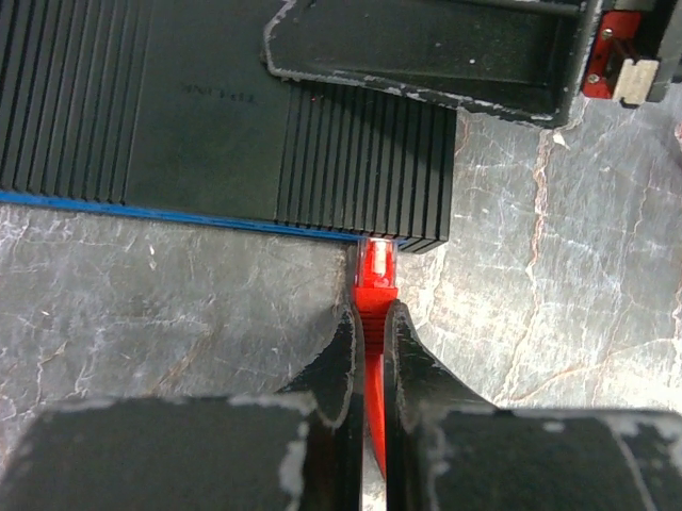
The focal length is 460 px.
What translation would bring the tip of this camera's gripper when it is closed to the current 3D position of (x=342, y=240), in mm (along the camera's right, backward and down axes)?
(-11, -4, -24)

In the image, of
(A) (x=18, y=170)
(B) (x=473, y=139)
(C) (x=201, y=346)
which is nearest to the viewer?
(A) (x=18, y=170)

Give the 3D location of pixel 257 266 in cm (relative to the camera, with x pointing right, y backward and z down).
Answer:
(-2.7, -15.3, 0.4)

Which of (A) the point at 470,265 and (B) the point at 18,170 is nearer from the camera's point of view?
(B) the point at 18,170

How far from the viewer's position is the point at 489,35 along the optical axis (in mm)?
104

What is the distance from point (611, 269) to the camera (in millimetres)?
171

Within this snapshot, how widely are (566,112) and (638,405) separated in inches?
5.18

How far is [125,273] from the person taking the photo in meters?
0.147

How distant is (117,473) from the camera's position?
32mm

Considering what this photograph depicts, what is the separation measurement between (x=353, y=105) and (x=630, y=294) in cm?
12.9

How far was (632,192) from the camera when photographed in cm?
17.6

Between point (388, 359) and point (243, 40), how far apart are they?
9.7 cm

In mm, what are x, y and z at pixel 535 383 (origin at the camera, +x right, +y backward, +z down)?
(71, -162, 47)

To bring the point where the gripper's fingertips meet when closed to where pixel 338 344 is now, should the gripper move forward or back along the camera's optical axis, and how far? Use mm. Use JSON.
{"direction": "back", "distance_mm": 41}

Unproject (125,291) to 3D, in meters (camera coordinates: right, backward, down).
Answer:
(-0.065, -0.147, 0.011)

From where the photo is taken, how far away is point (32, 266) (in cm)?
14.4

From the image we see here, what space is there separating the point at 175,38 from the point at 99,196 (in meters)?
0.048

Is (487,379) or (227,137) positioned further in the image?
(487,379)

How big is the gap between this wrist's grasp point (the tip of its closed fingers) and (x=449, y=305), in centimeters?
2.9

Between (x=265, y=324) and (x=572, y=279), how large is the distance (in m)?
0.114

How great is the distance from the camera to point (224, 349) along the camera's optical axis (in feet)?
0.488

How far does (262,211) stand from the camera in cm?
13.2

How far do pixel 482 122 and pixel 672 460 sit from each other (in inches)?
6.19

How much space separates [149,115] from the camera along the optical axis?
12.8cm

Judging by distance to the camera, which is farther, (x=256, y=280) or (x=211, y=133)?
(x=256, y=280)

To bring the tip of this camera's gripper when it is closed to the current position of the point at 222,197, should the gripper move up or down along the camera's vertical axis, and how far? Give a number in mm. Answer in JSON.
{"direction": "up", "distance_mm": 35}

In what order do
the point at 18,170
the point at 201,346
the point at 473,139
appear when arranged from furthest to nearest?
the point at 473,139 > the point at 201,346 > the point at 18,170
